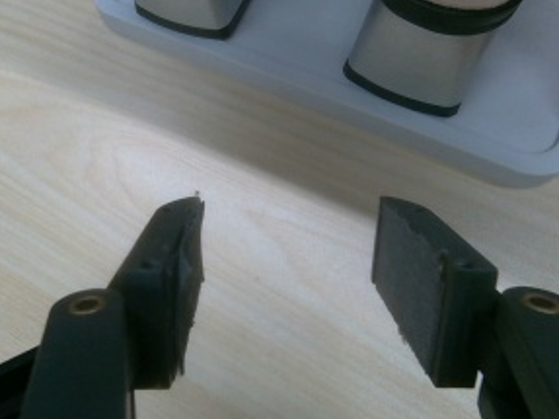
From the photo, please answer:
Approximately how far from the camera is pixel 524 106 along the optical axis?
181mm

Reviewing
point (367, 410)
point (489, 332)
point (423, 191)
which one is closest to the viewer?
point (489, 332)

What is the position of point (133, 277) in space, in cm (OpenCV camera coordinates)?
(-2.4, 1.1, 6.9)

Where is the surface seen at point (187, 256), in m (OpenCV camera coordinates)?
(-0.019, 0.009, 0.085)

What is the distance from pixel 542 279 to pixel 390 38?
103mm

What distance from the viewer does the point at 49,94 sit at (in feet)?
0.651

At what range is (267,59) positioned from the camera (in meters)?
0.188

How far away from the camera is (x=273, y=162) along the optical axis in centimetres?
18.1

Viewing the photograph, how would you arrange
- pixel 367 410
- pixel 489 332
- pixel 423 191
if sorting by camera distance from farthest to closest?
pixel 423 191, pixel 367 410, pixel 489 332

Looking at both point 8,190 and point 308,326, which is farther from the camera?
point 8,190

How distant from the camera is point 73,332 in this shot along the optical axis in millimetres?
60

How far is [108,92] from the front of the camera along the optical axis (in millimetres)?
197

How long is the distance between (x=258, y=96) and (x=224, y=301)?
0.092 meters

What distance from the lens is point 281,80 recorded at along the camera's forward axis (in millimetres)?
186

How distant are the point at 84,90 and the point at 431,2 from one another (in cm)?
15.6

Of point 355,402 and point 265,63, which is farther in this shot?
point 265,63

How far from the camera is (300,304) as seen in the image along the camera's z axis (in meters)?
0.161

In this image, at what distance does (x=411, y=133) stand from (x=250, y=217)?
7.4 centimetres

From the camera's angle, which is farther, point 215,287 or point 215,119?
point 215,119

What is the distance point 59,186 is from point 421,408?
16.9cm

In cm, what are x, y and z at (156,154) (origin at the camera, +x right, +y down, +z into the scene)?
(-5.5, -2.4, 18.5)

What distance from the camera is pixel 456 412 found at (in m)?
0.147

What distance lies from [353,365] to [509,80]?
0.135 meters
